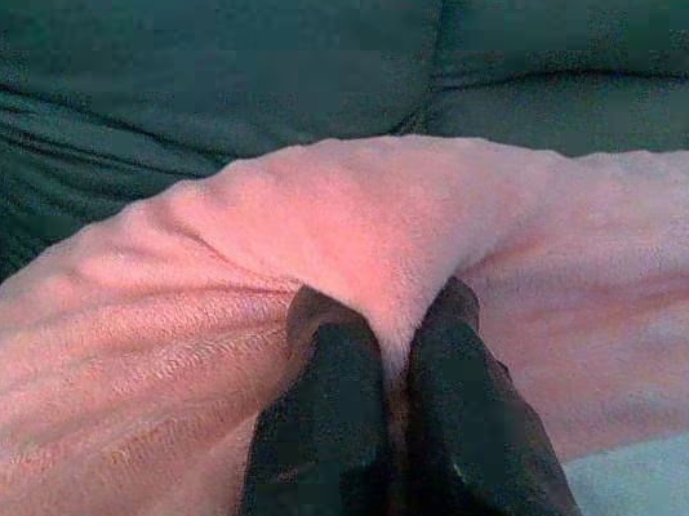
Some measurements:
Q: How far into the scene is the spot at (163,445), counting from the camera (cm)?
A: 8 cm.
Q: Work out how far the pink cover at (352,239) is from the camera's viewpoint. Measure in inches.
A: 4 in.
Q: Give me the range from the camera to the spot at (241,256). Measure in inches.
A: 4 in.
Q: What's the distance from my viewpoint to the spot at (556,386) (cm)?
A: 10 cm.
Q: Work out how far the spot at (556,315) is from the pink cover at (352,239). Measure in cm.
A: 5 cm.
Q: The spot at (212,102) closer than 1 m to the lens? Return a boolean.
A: True
